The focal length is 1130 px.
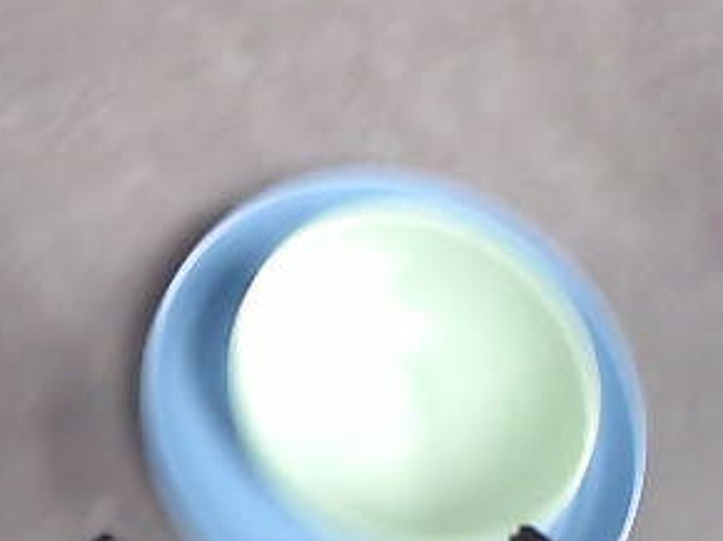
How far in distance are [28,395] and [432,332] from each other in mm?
165

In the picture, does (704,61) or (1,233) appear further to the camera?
(704,61)

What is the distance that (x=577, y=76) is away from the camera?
0.57 metres

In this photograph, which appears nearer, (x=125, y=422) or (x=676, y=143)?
(x=125, y=422)

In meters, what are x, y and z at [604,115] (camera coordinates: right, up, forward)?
(0.119, 0.076, 0.563)

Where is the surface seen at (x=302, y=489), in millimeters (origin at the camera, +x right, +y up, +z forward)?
(-22, -82, 419)

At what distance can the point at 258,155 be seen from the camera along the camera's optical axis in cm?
49.3

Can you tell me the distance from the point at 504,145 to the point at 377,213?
0.336 ft

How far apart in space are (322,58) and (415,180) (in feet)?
0.28

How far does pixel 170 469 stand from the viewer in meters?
0.40

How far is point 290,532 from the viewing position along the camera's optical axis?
0.42 m

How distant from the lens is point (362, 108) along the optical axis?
521 mm

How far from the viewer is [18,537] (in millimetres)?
392

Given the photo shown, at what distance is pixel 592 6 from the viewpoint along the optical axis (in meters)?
0.59

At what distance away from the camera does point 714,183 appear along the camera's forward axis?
22.19 inches

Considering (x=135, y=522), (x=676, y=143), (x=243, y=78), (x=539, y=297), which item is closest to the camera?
(x=135, y=522)

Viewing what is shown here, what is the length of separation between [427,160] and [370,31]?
74 mm

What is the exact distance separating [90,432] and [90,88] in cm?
15.4

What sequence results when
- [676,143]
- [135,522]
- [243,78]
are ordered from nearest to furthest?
[135,522], [243,78], [676,143]

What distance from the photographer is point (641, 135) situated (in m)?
0.56

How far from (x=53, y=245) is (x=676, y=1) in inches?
14.19

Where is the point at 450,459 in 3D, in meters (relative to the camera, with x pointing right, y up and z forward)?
(0.035, -0.076, 0.451)

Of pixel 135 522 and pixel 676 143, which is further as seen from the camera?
pixel 676 143
